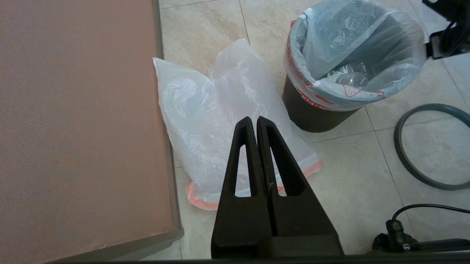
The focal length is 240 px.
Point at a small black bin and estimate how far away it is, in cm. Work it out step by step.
Pixel: (312, 117)
Edges: (282, 96), (340, 123)
Size in the image = √((340 − 282)² + (123 − 96)²) = 64 px
Actual size ≈ 16.9 cm
Distance from the camera = focal length × actual size / size in the image = 240 × 16.9 / 64 = 63.4 cm
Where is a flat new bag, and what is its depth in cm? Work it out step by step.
Pixel: (220, 110)
Edges: (169, 138), (282, 103)
Size in the image = √((282 − 169)² + (138 − 103)²) = 118 px
Actual size ≈ 30.1 cm
Distance from the camera = focal length × actual size / size in the image = 240 × 30.1 / 118 = 61.2 cm
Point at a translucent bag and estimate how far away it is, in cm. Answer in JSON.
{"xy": [352, 48], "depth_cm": 53.7}
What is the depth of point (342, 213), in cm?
65.0
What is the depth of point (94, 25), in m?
0.399
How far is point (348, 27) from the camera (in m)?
0.526
